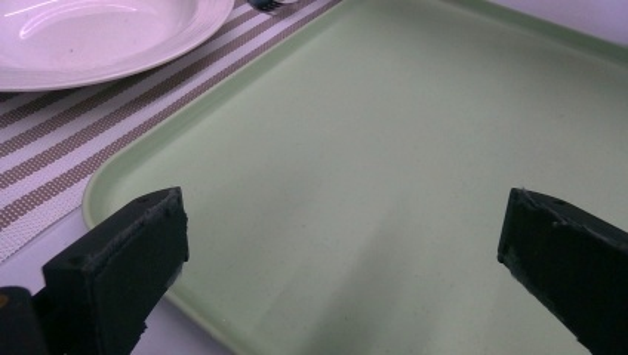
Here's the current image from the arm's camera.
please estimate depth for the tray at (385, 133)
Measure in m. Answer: 0.208 meters.
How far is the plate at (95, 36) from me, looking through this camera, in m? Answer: 0.238 meters.
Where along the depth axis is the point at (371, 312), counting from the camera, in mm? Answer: 139 millimeters.
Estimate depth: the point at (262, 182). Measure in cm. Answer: 17.6 centimeters.
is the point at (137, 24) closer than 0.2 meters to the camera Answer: No.
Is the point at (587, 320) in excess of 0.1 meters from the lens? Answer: No.
